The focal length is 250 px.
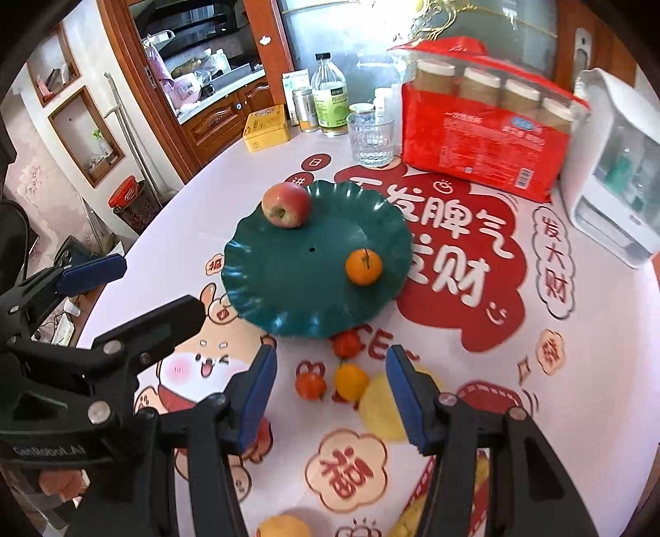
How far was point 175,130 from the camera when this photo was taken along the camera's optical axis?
34.56 inches

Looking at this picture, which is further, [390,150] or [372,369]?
[390,150]

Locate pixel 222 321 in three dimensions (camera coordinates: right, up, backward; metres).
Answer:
(-0.137, -0.047, -0.296)

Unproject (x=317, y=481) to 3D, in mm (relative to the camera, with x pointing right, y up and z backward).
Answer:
(-13, -191, -191)

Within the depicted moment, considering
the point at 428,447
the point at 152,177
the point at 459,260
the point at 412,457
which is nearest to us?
the point at 428,447

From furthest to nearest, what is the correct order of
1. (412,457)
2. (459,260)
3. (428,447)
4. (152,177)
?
1. (152,177)
2. (459,260)
3. (412,457)
4. (428,447)

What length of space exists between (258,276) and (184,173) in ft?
3.839

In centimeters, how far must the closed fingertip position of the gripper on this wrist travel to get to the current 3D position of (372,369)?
13.0

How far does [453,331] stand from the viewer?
0.813ft

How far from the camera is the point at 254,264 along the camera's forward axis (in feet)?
1.051

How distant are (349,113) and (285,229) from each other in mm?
323

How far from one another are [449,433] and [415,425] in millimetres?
16

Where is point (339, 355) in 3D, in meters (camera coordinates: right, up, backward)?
(0.008, -0.069, -0.240)

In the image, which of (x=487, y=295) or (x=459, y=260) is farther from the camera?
(x=459, y=260)

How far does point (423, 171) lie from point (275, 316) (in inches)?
13.47

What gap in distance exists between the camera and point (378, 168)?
40.6cm

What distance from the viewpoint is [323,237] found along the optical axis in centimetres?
32.9

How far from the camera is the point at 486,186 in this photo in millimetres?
353

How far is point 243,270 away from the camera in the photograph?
312 mm

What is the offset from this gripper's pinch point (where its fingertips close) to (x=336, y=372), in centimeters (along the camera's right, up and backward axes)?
(0.4, -4.6, -9.8)

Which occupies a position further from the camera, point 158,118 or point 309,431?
point 158,118

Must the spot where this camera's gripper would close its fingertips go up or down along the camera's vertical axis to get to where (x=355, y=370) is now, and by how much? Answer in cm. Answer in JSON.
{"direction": "down", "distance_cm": 4.2}

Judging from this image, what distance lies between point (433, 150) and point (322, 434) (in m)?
0.417

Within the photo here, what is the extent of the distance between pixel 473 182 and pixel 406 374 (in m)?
0.403

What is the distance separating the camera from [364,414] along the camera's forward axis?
0.593ft

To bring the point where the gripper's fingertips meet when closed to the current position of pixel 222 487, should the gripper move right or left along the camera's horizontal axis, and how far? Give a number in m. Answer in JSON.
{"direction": "left", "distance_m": 0.028}

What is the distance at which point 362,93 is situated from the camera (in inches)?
17.43
